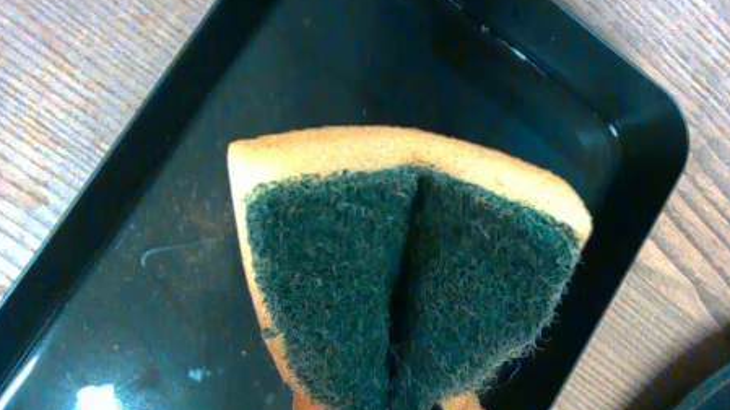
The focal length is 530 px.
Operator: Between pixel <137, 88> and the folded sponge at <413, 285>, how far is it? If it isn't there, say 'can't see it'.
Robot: Approximately 18.3 cm.
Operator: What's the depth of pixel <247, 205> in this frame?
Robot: 7.1 cm, roughly.
